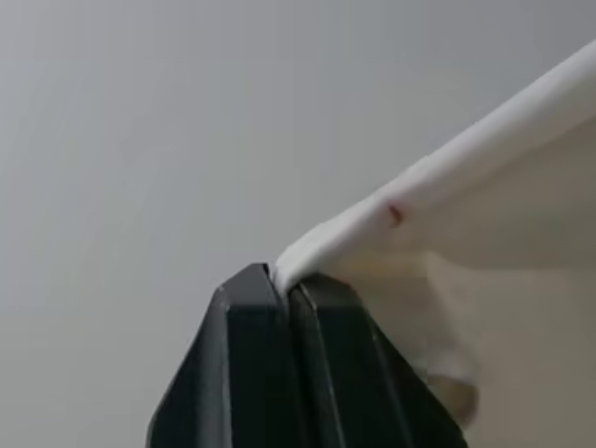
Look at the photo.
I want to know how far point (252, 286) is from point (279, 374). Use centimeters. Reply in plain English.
The straight-line distance between point (252, 286) and point (279, 374) is 1.6 centimeters.
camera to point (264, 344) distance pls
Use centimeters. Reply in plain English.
Seen from the camera, point (264, 344) lies at a depth of 7.3 centimeters.
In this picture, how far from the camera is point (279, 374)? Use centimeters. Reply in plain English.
In camera coordinates, point (279, 374) has a depth of 6.9 centimeters.
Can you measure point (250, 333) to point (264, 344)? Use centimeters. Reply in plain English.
A straight line from point (250, 333) to point (264, 344) would be 0.2 centimeters long.
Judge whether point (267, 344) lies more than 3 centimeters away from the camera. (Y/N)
Y
